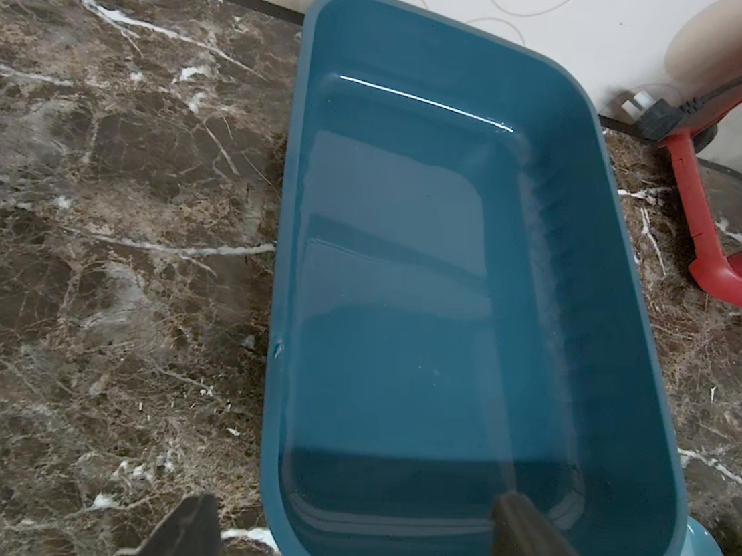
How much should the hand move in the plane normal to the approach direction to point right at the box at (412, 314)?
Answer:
right 1.7 inches; down 3.5 inches
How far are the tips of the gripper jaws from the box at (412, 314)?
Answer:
~9.1 inches
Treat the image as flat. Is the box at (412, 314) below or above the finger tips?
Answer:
above
